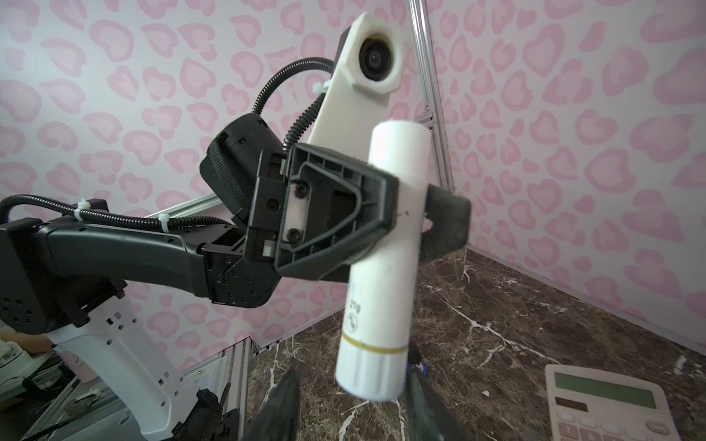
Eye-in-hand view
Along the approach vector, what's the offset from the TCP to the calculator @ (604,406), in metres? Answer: roughly 0.122 metres
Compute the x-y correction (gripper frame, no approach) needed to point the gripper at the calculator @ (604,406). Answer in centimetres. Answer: right: 33.6 centimetres, down: 26.2 centimetres
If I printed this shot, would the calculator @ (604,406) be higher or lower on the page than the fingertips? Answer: lower
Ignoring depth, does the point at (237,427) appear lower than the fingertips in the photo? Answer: yes
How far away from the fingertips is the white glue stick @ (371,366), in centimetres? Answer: roughly 1.7 centimetres
